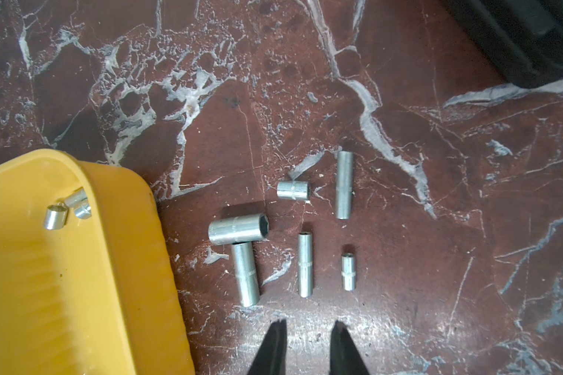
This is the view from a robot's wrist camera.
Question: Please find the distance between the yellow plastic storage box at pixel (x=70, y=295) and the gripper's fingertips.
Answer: approximately 30.1 centimetres

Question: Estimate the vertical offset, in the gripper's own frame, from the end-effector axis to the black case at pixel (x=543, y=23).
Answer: 10.1 centimetres up

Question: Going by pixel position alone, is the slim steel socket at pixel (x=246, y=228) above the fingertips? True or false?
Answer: true

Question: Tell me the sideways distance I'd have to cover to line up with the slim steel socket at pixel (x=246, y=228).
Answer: 4.8 centimetres to the left

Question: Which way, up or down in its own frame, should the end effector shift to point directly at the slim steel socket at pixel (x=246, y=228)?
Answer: down

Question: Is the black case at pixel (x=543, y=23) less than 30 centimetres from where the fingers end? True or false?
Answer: true

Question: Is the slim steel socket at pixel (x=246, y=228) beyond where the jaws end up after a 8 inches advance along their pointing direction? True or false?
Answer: false

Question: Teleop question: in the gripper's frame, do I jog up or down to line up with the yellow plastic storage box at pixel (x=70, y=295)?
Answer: down

